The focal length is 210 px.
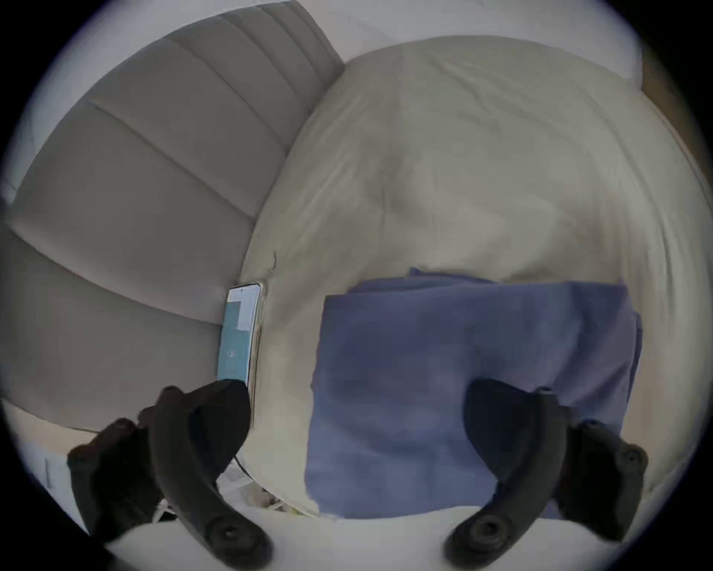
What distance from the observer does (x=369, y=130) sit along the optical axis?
0.235 metres

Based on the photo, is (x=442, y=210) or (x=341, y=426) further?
(x=442, y=210)

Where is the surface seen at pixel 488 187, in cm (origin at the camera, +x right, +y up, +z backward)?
(10.9, 8.2, -14.1)

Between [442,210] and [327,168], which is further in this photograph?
[327,168]

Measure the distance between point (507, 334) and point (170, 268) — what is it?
304mm

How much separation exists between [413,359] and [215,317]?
0.772ft

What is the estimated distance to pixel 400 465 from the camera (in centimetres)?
10.6

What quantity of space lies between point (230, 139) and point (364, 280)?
279mm

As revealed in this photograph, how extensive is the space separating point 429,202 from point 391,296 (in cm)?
8.8

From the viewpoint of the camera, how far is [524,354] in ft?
0.312

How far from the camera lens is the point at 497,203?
13.5 centimetres

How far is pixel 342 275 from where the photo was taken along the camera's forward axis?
0.584 ft

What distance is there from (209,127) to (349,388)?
0.346m

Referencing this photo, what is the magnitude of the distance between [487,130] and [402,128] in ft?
0.335

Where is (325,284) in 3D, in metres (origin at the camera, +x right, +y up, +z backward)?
(-0.028, 0.002, -0.184)

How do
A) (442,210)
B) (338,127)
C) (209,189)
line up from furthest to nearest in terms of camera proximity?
(338,127), (209,189), (442,210)

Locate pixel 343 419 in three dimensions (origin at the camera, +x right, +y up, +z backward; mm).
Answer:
(-10, -96, -133)

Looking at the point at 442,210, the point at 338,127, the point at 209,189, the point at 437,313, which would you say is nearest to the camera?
the point at 437,313

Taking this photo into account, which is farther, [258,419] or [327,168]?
[327,168]

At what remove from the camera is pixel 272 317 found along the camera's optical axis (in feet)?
0.658

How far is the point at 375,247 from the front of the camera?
0.566ft

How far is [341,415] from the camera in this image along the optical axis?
0.134m

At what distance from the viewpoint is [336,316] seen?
160 millimetres
